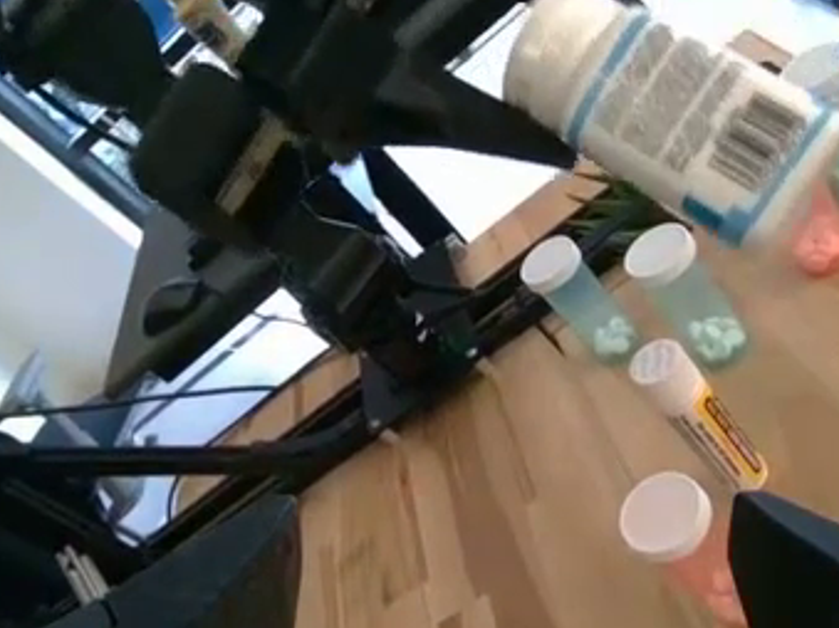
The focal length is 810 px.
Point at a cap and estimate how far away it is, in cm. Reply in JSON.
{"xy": [664, 520], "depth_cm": 22.8}
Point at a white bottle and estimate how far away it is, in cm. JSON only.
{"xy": [664, 105], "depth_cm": 22.4}
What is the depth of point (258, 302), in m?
1.030
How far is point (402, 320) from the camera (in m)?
0.683
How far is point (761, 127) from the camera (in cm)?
21.9
